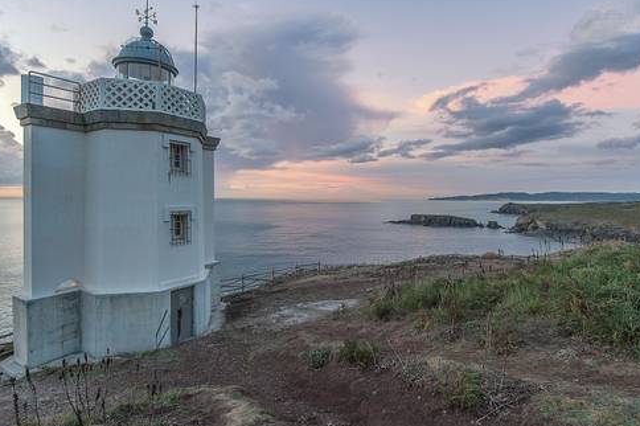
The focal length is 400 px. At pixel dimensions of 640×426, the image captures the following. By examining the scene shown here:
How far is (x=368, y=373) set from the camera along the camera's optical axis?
24.8ft

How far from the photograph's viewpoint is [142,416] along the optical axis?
6.62 metres

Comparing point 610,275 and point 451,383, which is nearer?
point 451,383

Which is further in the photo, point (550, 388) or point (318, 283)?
point (318, 283)

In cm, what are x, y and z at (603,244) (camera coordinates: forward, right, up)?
(1613, 1178, -130)

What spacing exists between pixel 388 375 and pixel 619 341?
4.02 metres

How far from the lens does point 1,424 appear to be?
7.56 metres

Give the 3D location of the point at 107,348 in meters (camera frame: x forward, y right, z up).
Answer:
(11.86, -6.17, -3.96)

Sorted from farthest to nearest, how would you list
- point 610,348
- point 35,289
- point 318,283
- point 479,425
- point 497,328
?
1. point 318,283
2. point 35,289
3. point 497,328
4. point 610,348
5. point 479,425

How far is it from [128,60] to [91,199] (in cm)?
477

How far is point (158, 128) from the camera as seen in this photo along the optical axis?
12.3 meters

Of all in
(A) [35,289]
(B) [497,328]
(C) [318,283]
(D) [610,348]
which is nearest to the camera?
(D) [610,348]

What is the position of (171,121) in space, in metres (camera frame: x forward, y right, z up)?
(12.53, -4.59, 2.84)

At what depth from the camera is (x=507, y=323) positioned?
340 inches

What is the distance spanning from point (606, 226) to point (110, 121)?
281 feet

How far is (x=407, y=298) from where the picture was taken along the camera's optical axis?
472 inches

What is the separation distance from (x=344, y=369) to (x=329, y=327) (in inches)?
175

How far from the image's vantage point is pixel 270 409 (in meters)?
6.85

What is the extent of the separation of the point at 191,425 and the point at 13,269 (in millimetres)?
49794

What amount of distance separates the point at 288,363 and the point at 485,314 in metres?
5.01

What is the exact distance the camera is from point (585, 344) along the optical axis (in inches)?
278

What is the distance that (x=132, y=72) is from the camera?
13.5 metres

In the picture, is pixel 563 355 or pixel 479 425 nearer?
pixel 479 425
